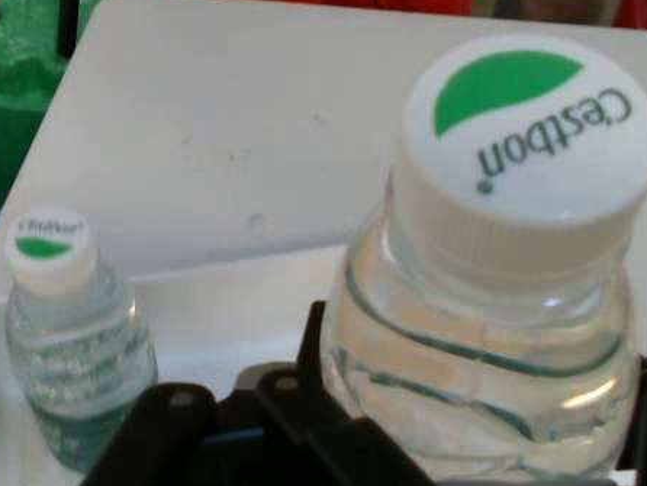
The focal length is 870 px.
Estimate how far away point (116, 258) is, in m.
0.55
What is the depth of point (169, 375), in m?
0.49
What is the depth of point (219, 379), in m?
0.49
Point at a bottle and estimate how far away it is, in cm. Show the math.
Position in the image: (80, 348)
Edges: (12, 362), (138, 305)
Size in pixels = sqrt((138 - 12)^2 + (362 - 305)^2) = 138 px
Actual size: about 5.4 cm
Distance = focal length * actual size / size in pixels = 870 * 5.4 / 138 = 34.0 cm
